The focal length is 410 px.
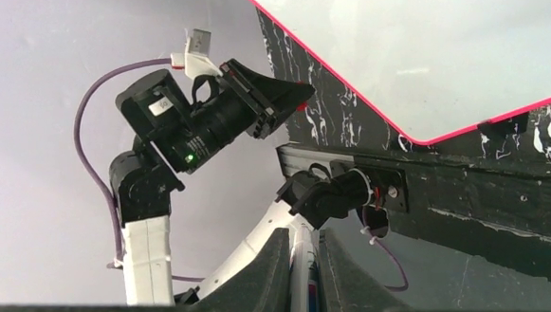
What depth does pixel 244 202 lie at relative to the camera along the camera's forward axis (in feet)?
3.121

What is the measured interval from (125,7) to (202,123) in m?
0.446

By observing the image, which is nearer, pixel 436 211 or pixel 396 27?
pixel 396 27

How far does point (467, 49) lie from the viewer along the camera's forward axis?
0.360 meters

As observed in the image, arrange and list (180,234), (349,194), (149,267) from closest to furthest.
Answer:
1. (149,267)
2. (349,194)
3. (180,234)

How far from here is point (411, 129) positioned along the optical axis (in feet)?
1.636

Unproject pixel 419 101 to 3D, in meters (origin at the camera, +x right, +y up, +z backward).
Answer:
(0.161, 0.060, -0.451)

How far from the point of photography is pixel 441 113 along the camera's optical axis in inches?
17.46

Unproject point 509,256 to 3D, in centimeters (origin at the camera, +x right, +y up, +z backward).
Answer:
(28.0, -12.0, -46.1)

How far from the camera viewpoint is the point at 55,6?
76.9cm

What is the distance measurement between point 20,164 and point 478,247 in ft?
2.522

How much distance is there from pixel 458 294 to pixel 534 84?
1.134 feet

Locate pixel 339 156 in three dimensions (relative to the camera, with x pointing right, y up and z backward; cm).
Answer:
(11.9, -0.1, -74.9)

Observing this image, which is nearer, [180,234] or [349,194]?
[349,194]

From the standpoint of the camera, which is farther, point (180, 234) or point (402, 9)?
point (180, 234)

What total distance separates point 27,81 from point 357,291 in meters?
0.828

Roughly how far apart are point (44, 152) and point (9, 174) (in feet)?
0.223

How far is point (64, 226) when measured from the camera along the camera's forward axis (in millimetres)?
803

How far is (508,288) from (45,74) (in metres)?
0.817

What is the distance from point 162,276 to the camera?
0.537m

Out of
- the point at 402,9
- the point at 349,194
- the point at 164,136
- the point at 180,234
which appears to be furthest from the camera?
the point at 180,234

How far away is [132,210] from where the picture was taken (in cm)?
48.6

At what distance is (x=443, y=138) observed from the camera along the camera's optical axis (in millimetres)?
476
